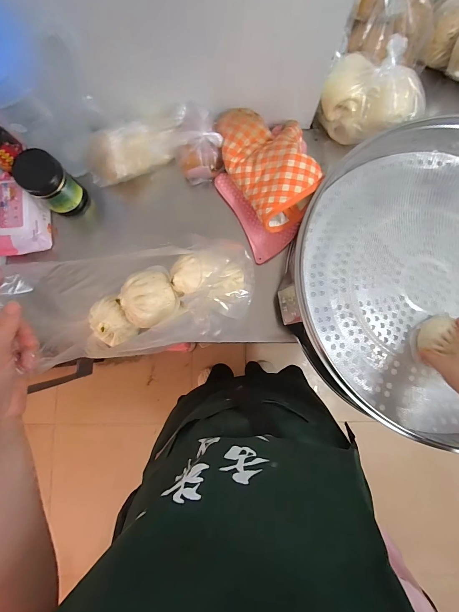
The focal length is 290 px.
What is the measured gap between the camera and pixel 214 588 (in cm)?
17.1

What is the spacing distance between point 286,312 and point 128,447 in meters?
1.114

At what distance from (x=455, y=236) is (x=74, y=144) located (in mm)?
719

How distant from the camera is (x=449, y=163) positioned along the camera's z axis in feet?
1.820

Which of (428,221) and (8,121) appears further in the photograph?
(428,221)

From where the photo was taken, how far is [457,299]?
0.533 m

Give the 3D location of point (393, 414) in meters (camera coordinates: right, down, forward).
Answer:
(0.280, 0.186, 0.503)

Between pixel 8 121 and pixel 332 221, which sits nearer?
pixel 8 121

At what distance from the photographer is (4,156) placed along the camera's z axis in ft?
1.597

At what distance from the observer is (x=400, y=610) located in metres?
0.148

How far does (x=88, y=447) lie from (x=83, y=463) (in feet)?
0.211

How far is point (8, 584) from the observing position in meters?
0.268

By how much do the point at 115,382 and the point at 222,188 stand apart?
105.6 cm

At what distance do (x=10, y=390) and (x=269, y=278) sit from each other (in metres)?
0.423

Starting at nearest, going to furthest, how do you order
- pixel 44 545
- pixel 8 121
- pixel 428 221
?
pixel 44 545 → pixel 8 121 → pixel 428 221

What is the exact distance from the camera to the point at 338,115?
523mm

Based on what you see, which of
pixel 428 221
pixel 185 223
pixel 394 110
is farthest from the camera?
pixel 185 223

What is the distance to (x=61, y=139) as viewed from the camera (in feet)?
1.711

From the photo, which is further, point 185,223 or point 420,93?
point 185,223

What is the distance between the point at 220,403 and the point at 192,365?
855 millimetres

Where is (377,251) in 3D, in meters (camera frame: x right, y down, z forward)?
(0.272, -0.101, 0.541)

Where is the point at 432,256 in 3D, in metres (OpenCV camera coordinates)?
(0.371, -0.090, 0.538)

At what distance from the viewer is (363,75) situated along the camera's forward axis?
49.1 centimetres
